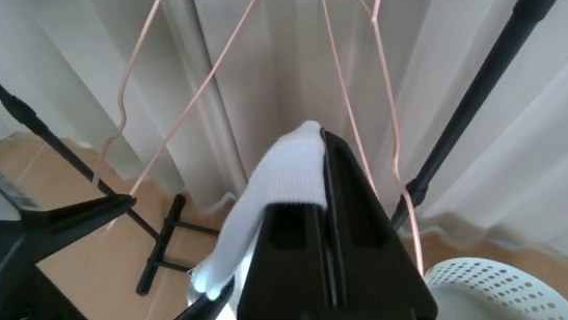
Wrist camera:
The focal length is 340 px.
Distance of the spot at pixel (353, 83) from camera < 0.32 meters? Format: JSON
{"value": false}
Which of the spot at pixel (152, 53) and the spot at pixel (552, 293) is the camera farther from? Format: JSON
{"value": "spot at pixel (552, 293)"}
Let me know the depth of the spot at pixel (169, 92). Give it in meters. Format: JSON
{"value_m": 0.893}
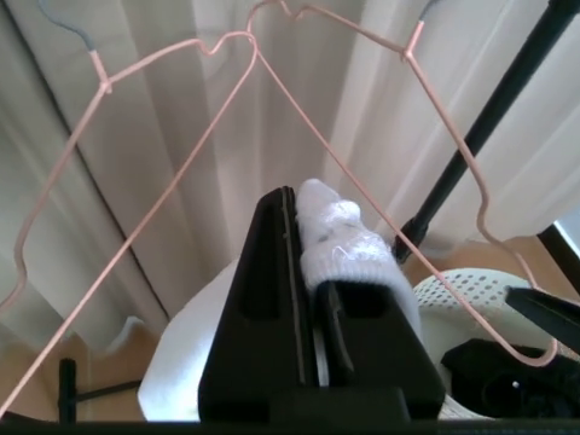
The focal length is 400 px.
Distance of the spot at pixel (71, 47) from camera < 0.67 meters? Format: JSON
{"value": true}
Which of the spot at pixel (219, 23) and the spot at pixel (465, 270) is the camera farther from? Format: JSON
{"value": "spot at pixel (465, 270)"}
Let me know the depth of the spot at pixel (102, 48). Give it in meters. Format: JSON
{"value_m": 0.477}
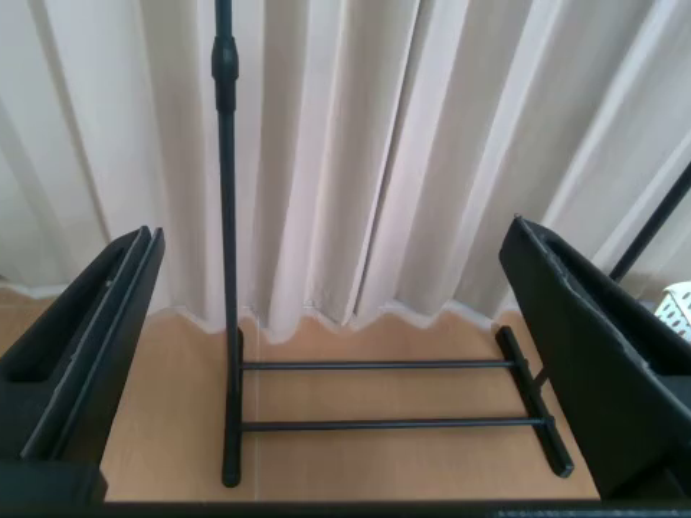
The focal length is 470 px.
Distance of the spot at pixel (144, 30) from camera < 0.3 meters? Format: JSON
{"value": false}
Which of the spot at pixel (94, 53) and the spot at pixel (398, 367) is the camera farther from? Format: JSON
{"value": "spot at pixel (398, 367)"}
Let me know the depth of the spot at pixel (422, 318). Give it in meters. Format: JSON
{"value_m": 1.409}
